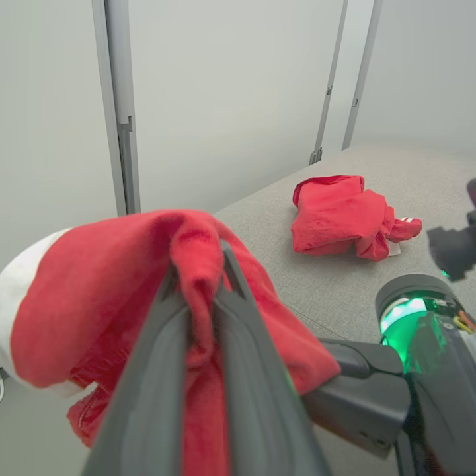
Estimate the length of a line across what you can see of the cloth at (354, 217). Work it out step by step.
Actual span: about 18.3 cm
Edge pixels: (298, 211), (421, 224)
Span in the image = sqrt((421 - 298)^2 + (224 - 211)^2) = 124 px
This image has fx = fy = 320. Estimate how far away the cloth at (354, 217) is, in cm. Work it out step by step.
Depth = focal length * actual span / span in the image = 320 * 18.3 / 124 = 47.2 cm
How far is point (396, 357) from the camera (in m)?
0.126
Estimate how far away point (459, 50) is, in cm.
102.2
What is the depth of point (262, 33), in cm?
93.3
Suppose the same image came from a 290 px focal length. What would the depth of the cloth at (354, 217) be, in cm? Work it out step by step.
Depth = focal length * actual span / span in the image = 290 * 18.3 / 124 = 42.8 cm
